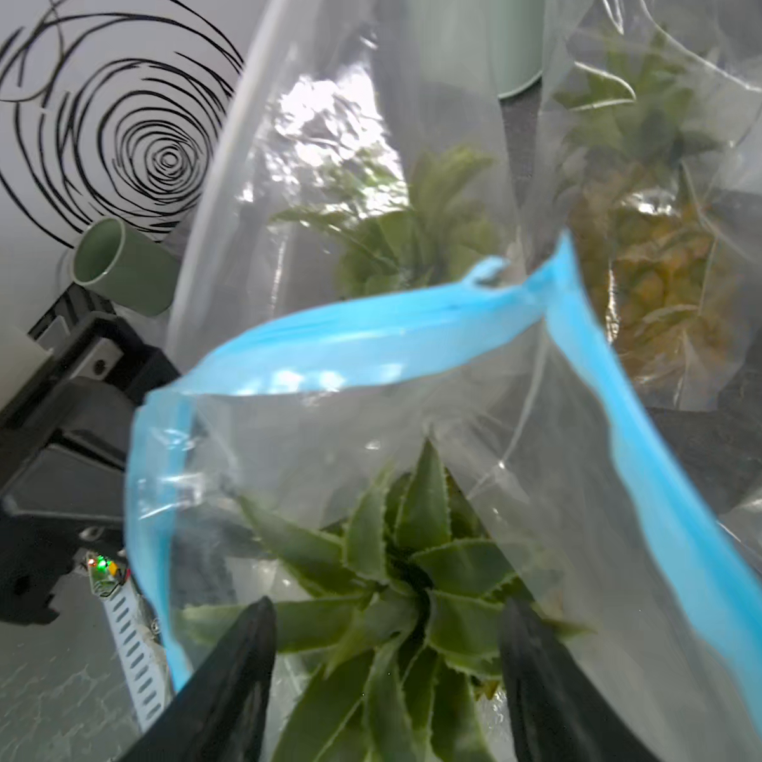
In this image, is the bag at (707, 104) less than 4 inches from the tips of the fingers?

nope

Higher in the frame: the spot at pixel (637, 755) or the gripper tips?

the gripper tips

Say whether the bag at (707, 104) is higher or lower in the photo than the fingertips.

higher

